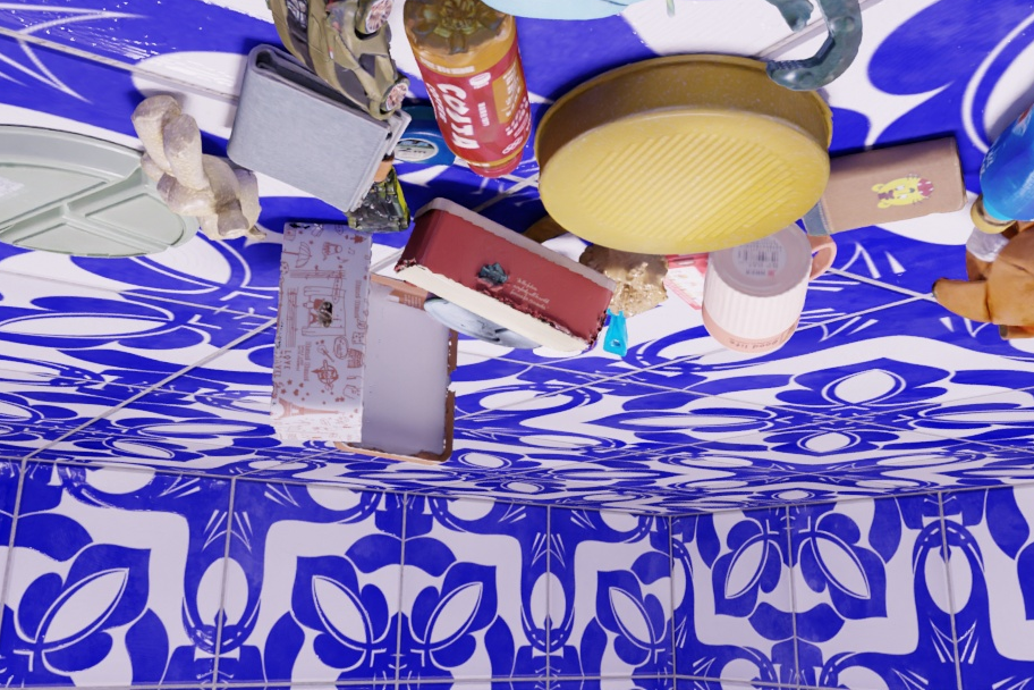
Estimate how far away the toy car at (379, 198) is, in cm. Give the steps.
Edge pixels: (389, 166), (389, 233)
Actual size ≈ 5.0 cm
Size in pixels = 233 − 166 = 67 px
Focal length ≈ 1040 px
Distance = focal length × actual size / size in pixels = 1040 × 5.0 / 67 = 77.6 cm
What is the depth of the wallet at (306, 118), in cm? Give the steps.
Edge pixels: (242, 76), (392, 152)
Actual size ≈ 10.9 cm
Size in pixels = √((392 − 242)² + (152 − 76)²) = 168 px
Distance = focal length × actual size / size in pixels = 1040 × 10.9 / 168 = 67.5 cm
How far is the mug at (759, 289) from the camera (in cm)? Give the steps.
Edge pixels: (707, 263), (832, 263)
Actual size ≈ 10.2 cm
Size in pixels = 832 − 707 = 125 px
Distance = focal length × actual size / size in pixels = 1040 × 10.2 / 125 = 84.9 cm
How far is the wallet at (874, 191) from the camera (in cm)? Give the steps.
Edge pixels: (802, 218), (964, 187)
Actual size ≈ 12.1 cm
Size in pixels = √((964 − 802)² + (218 − 187)²) = 165 px
Distance = focal length × actual size / size in pixels = 1040 × 12.1 / 165 = 76.3 cm
